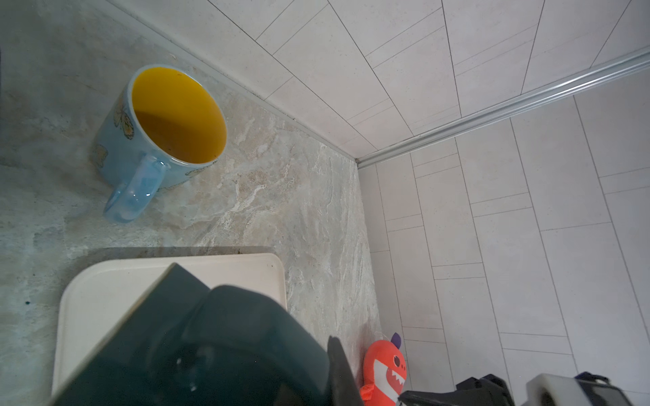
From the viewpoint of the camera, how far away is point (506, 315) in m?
0.611

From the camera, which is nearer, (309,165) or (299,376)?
(299,376)

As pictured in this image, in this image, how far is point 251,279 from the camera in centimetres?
36.0

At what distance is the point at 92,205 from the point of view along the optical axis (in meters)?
0.227

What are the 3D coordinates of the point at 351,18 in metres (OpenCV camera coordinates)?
(0.059, -0.291, 0.357)

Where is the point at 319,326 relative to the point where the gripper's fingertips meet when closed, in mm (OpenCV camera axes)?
(13, 168, 384)

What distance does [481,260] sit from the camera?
2.131 ft

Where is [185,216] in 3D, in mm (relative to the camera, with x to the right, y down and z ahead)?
(-169, 0, 298)

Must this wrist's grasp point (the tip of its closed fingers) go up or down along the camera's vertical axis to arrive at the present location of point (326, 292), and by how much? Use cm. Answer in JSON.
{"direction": "down", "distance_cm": 11.4}

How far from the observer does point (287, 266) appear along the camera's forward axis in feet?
1.429

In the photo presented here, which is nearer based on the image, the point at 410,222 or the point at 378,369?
the point at 378,369

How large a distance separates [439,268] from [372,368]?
0.354 meters

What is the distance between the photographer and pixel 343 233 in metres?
0.638

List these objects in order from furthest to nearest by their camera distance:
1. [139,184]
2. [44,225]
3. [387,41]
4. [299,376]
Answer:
1. [387,41]
2. [44,225]
3. [139,184]
4. [299,376]

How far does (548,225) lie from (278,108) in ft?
2.397

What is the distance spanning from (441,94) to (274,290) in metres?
0.579

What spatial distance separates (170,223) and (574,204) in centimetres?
86.1

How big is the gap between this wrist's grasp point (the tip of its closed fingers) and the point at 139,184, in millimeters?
174

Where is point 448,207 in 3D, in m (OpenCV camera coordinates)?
(0.417, -0.023, 0.703)

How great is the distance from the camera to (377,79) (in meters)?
0.489

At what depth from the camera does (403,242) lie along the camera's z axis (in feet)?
2.533

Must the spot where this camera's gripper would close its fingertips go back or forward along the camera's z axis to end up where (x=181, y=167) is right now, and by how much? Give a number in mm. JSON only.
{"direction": "forward", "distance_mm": 102}

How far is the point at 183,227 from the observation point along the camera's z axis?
0.967 feet

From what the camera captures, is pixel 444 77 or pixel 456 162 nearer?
pixel 444 77

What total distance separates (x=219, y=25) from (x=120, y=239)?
31.5 centimetres

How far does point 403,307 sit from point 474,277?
229 millimetres

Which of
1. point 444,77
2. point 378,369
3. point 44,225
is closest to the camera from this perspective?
point 44,225
